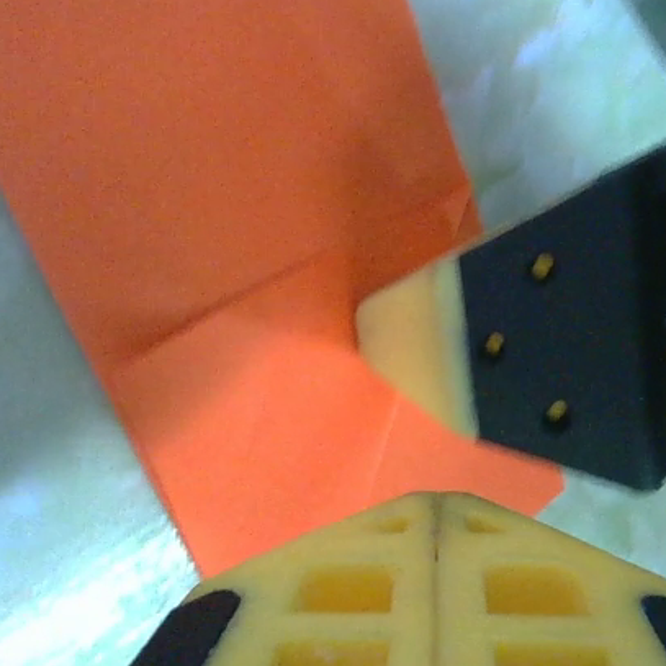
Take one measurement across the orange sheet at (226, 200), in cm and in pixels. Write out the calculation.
Physical span ≈ 9.5 cm
Endpoints: (40, 261), (446, 129)
Span in the image = √((446 - 40)² + (261 - 129)²) = 427 px
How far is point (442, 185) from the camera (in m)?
0.164
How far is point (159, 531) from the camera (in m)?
0.127
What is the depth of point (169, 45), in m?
0.124
